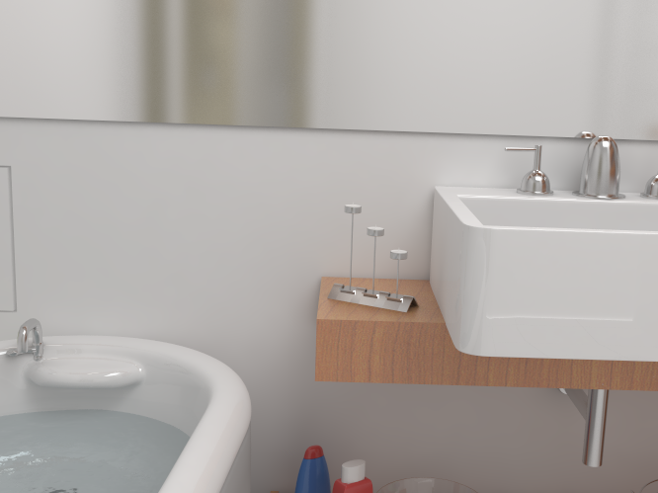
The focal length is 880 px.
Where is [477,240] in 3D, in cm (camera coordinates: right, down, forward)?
(24, -1, 143)

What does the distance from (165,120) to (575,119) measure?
0.90m

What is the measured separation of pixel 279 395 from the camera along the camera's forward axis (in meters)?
2.05

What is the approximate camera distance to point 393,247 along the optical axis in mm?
1979

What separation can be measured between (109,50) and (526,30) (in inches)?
35.3

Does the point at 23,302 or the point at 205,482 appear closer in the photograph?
the point at 205,482

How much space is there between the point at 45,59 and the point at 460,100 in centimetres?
90

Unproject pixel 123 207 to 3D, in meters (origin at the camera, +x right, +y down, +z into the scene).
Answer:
(-0.46, -0.09, 1.97)

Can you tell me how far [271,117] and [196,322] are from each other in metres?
0.50

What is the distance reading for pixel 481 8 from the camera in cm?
187

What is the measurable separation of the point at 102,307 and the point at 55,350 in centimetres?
15

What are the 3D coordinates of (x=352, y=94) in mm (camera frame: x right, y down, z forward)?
(51, -331, 1908)

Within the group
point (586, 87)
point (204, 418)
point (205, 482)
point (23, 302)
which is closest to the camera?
point (205, 482)

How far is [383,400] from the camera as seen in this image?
6.72 feet

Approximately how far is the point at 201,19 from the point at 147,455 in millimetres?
910

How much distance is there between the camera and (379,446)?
6.79 ft

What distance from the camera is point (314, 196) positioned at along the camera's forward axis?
1.96 m

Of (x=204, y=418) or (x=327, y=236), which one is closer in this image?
(x=204, y=418)

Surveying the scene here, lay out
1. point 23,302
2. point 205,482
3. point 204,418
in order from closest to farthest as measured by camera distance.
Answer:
1. point 205,482
2. point 204,418
3. point 23,302

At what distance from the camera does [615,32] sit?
1.87 meters

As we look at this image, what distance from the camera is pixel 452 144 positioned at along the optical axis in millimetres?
1932

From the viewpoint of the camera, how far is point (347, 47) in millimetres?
1889
